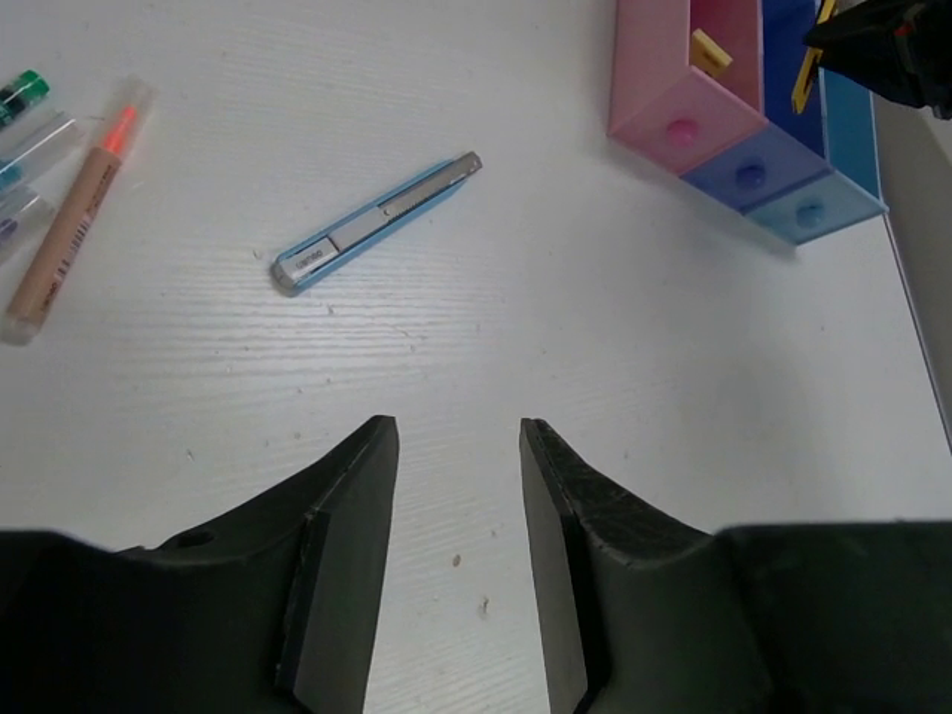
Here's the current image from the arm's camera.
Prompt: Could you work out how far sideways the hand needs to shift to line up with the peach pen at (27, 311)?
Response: left: 16.0 cm

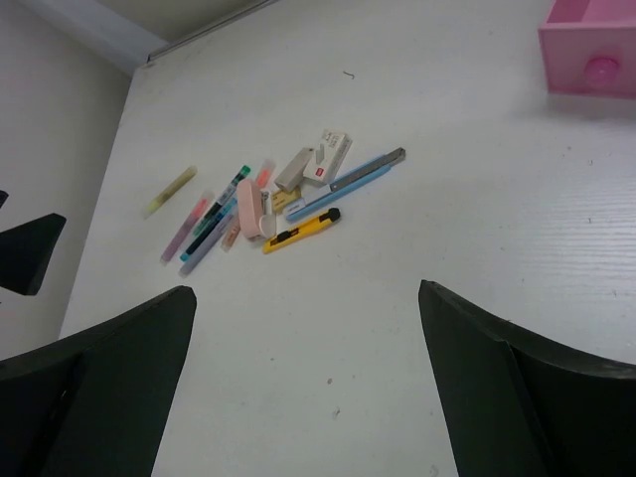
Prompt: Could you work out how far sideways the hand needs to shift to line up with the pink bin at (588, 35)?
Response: right: 17.4 cm

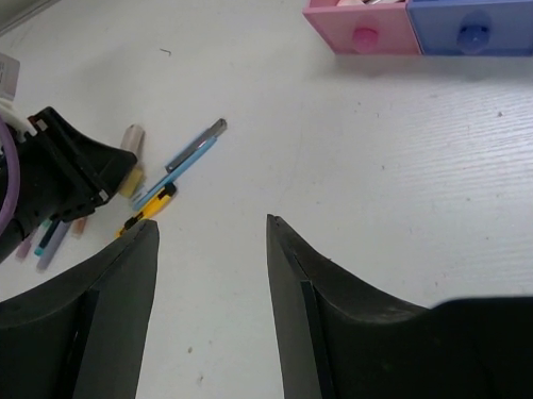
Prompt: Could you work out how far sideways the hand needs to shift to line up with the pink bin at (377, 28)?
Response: right: 11.7 cm

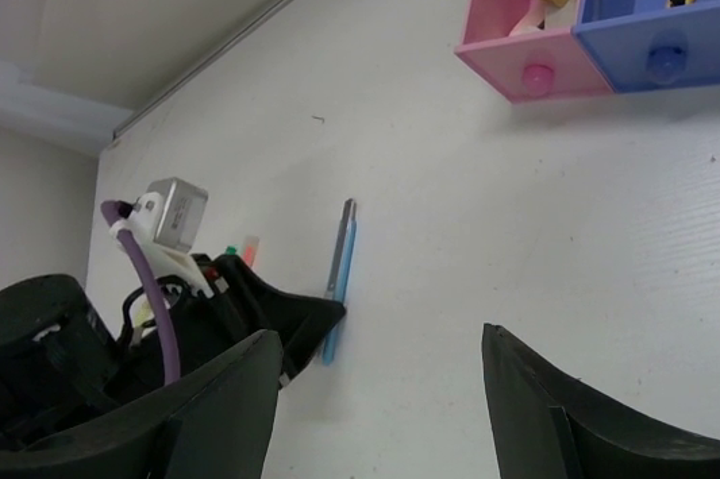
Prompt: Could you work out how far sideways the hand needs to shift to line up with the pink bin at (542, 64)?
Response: right: 9.1 cm

